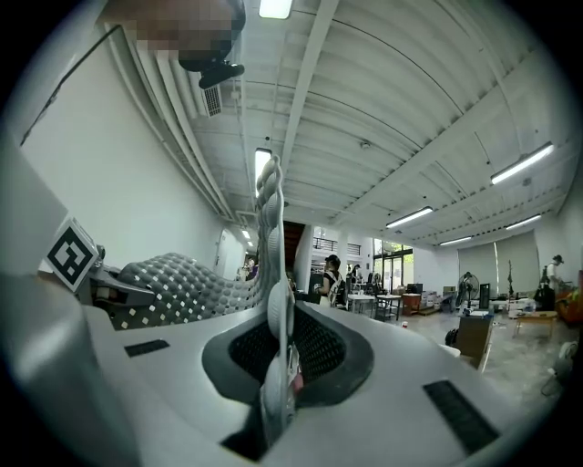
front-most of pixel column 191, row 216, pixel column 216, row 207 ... Pixel column 191, row 216
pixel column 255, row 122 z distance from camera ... 4 ft
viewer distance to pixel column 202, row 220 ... 9 ft
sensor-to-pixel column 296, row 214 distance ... 11 ft
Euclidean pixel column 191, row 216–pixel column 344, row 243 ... 12 ft
